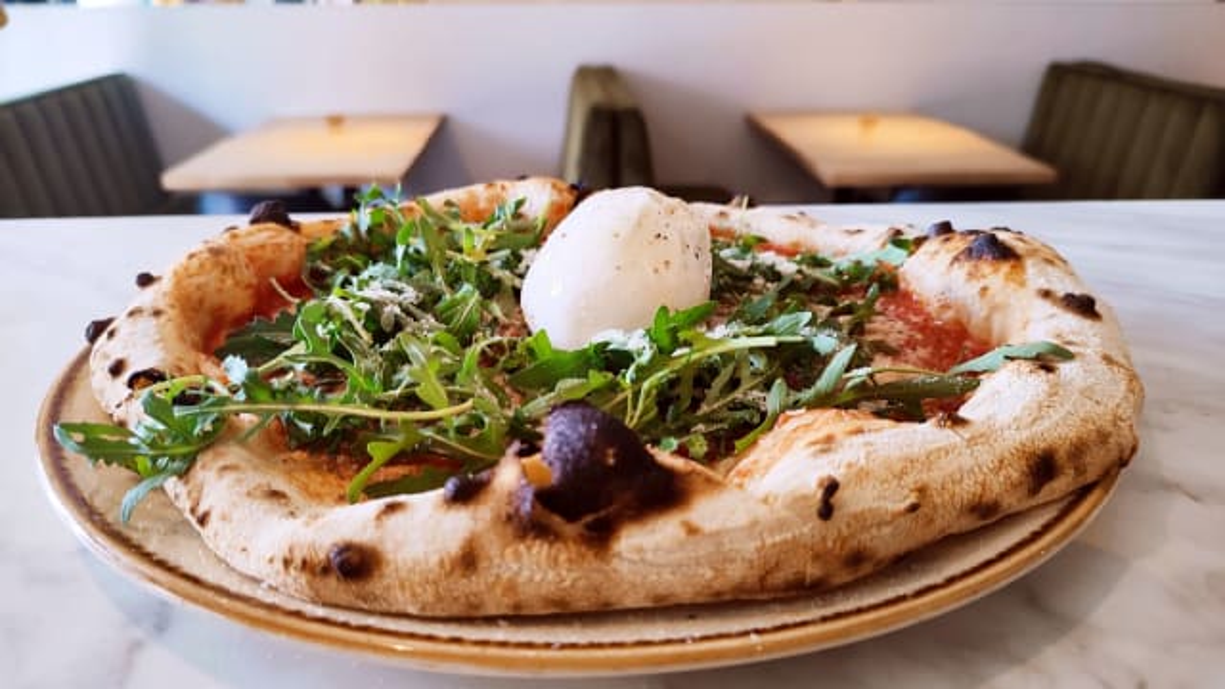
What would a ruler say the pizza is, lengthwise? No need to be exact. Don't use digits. Thirty-one centimetres.
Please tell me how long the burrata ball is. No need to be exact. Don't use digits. Seven centimetres.
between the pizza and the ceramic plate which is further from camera The pizza.
